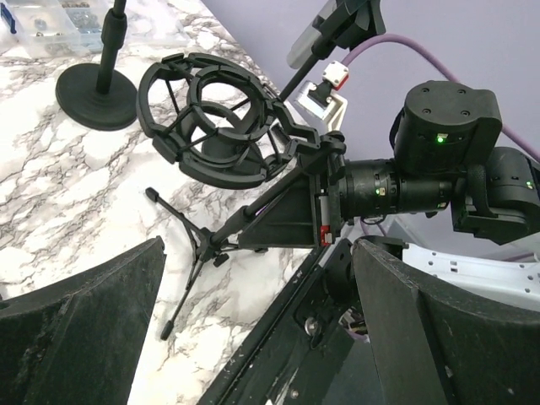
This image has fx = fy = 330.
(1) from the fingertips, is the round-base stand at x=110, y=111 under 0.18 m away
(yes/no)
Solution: No
